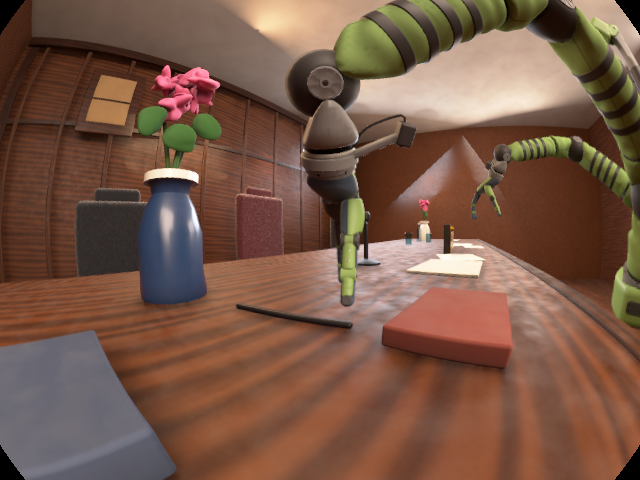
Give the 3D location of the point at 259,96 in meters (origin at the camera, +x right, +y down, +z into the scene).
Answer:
(-0.862, -2.043, 2.744)

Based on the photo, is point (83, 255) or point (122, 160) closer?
point (83, 255)

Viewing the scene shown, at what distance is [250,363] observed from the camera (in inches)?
7.65

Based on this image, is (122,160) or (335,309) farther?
(122,160)

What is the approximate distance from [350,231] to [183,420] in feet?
0.80

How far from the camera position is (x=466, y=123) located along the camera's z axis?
11.123ft

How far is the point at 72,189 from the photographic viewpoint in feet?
3.73

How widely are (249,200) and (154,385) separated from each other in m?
2.22

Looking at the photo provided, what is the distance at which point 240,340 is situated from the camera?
0.24m

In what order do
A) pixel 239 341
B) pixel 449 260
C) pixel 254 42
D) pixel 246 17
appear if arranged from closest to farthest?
1. pixel 239 341
2. pixel 449 260
3. pixel 246 17
4. pixel 254 42

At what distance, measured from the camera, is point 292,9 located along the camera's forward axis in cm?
133.5

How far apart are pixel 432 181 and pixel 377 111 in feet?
5.81

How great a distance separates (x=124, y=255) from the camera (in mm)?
1115

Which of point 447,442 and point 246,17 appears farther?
point 246,17

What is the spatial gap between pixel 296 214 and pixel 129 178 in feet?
8.38

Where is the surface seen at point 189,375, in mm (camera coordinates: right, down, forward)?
(-118, 123, 158)

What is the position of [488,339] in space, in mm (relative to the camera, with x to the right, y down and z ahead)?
(156, 92, 158)

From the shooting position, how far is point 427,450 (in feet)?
0.27

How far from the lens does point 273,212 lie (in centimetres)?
248.9

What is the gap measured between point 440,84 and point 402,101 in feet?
2.44

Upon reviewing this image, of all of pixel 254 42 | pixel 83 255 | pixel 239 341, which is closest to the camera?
pixel 239 341

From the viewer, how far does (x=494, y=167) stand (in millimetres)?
646

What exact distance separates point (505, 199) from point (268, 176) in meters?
4.23
